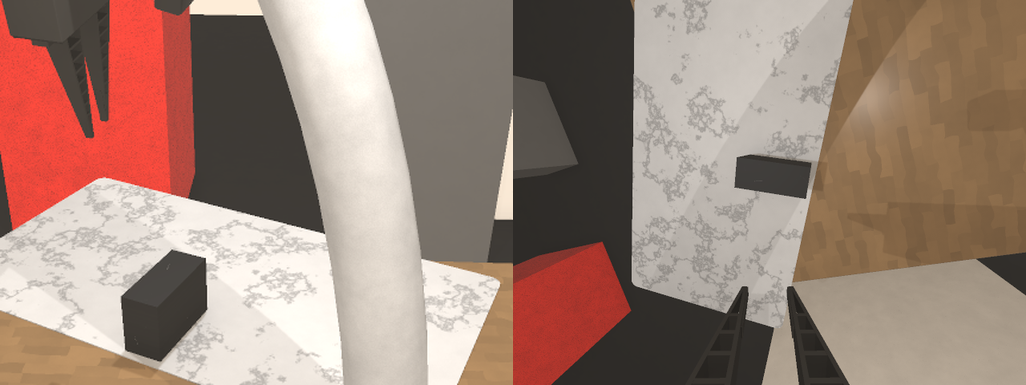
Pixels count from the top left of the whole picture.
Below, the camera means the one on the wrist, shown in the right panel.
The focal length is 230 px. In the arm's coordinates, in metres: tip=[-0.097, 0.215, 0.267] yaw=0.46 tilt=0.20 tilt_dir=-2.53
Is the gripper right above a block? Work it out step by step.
Block: at (772, 175)
Spot straight below the gripper: (796, 199)
Gap right in the picture ≈ -0.031 m
Gap up in the picture ≈ 0.053 m
Picture right, in the arm's axes = (cos(yaw), sin(yaw)) = (cos(0.46), sin(0.46)) = (0.896, 0.444)
Picture up, in the arm's axes = (-sin(yaw), cos(yaw)) = (-0.444, 0.896)
Move = gap right × picture right + gap up × picture up = -0.031 × (0.896, 0.444) + 0.053 × (-0.444, 0.896) = (-0.051, 0.034) m
Goal = tip + move = (-0.097, 0.215) + (-0.051, 0.034) = (-0.148, 0.249) m
Distance to move = √((-0.051)² + 0.034²) = 0.061 m
Lined up (within 0.02 m)? 0.061 ≥ 0.02, so no
